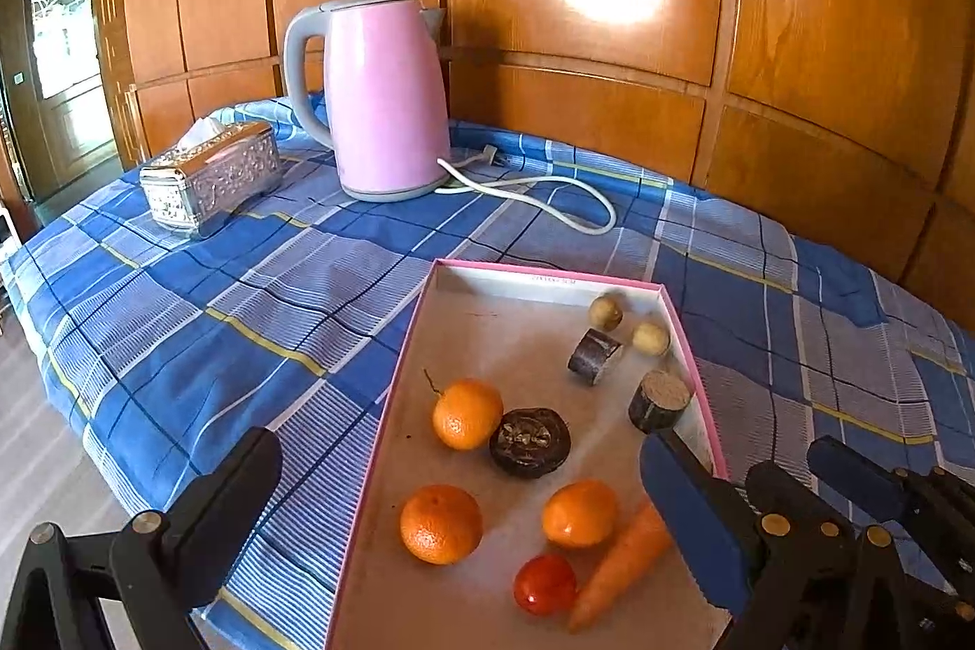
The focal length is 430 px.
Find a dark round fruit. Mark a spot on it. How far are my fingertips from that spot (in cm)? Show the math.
Where the fingertips would meet: pixel (458, 414), depth: about 13.1 cm
Dark round fruit: pixel (528, 441), depth: about 21.6 cm
Forward = object depth - fingertip depth = 21.6 - 13.1 = 8.5 cm
Right of the fingertips: about 3.7 cm
Down from the fingertips: about 3.8 cm
Straight-line distance = sqrt(forward^2 + right^2 + down^2) = sqrt(8.5^2 + 3.7^2 + 3.8^2) = 10.0 cm
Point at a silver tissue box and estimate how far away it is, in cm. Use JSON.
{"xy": [212, 177], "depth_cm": 43.4}
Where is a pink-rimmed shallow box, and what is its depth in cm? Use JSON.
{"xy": [394, 397], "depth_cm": 23.4}
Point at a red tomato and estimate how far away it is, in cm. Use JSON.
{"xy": [544, 584], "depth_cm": 15.4}
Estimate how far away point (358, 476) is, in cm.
23.0
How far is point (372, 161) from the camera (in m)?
0.462
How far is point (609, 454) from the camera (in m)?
0.232
